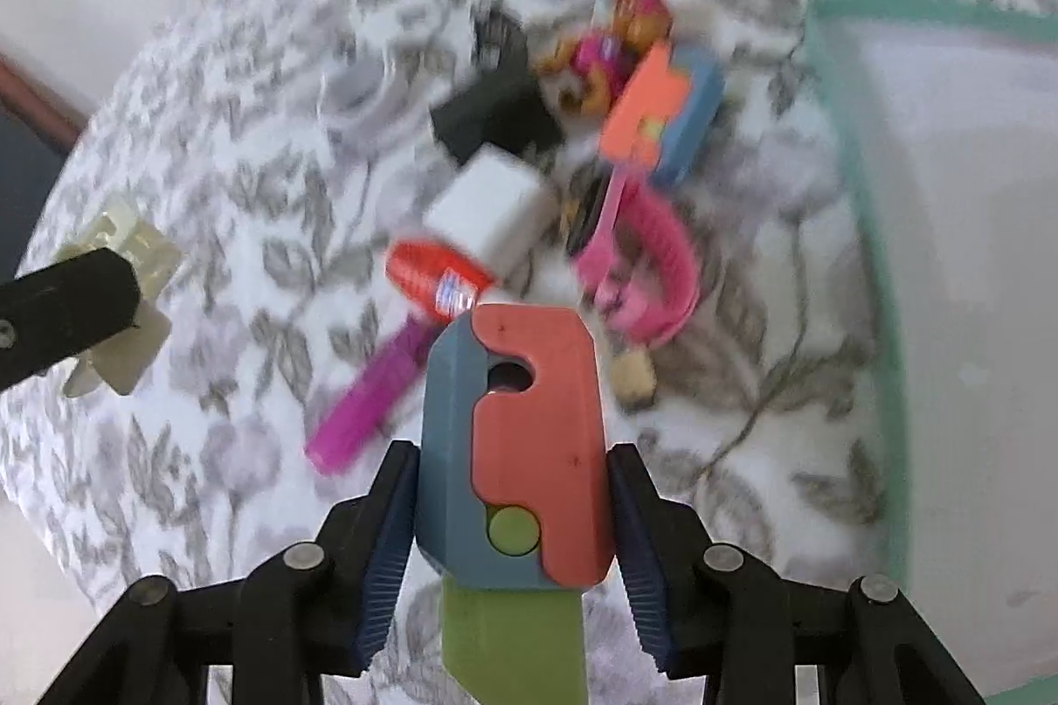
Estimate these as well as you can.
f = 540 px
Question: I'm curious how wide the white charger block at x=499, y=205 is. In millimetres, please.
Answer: approximately 45 millimetres

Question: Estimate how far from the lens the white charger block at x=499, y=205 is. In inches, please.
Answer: approximately 8.7 inches

